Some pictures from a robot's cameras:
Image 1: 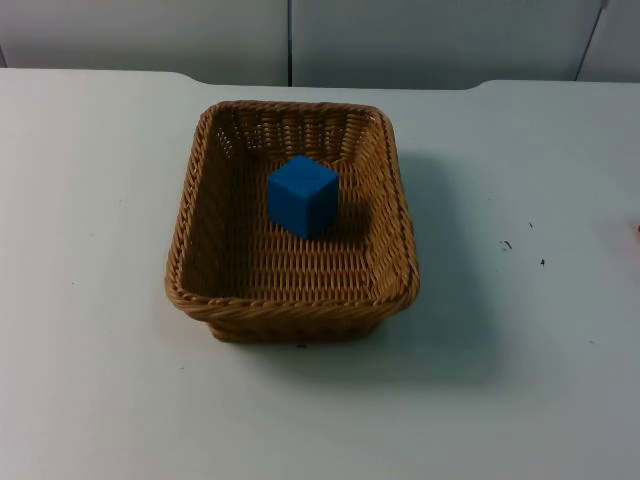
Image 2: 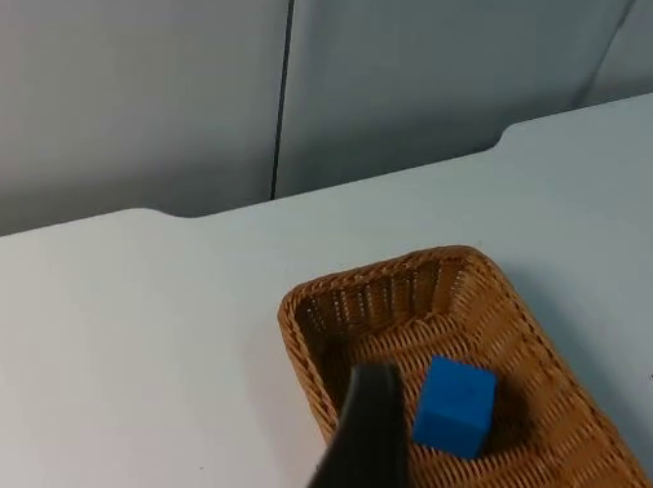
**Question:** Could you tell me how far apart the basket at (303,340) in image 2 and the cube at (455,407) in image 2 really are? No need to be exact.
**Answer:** It's about 121 mm.

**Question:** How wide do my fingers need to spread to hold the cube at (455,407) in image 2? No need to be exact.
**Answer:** 52 mm

